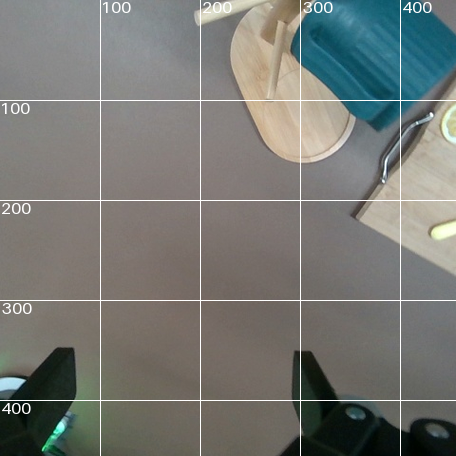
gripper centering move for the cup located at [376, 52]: Right by 12.3 cm, then up by 17.4 cm.
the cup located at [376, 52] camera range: 24.4 cm.
